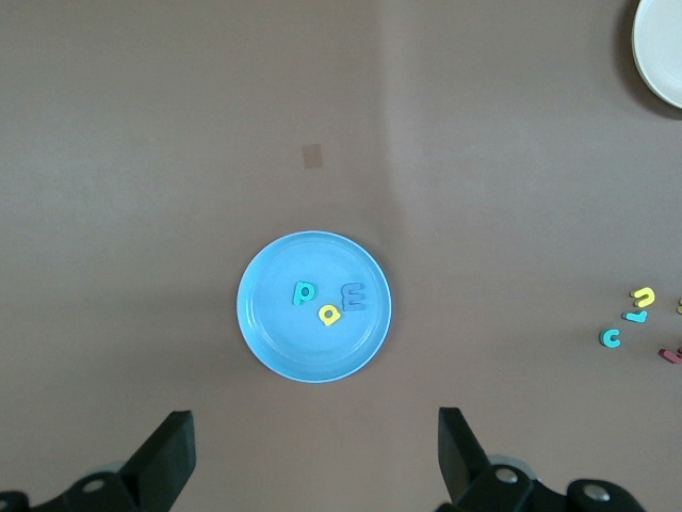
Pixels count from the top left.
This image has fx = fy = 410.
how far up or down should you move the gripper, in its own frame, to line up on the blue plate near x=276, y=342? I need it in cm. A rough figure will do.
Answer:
down: 8 centimeters
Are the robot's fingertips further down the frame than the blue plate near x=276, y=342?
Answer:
yes
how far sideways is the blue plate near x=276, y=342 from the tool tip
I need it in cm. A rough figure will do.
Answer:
left: 8 centimeters
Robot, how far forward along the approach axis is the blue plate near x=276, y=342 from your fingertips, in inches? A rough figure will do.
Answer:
around 15 inches
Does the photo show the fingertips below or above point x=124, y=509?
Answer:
above
